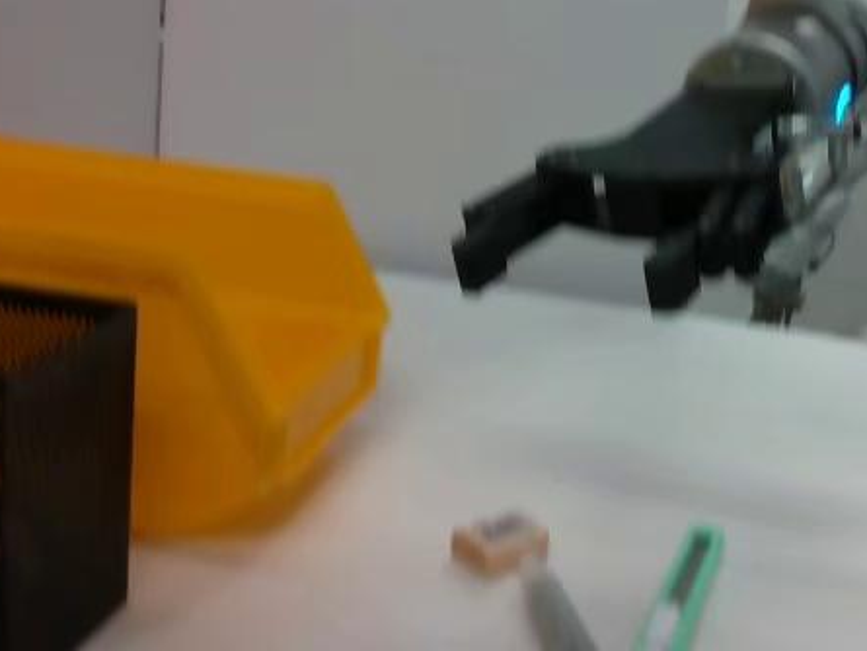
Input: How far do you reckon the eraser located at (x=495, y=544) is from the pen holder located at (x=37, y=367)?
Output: They're about 19 cm apart.
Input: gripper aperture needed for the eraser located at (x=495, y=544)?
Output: I'd put it at 2 cm.
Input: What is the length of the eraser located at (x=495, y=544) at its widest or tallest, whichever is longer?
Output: Somewhere around 4 cm.
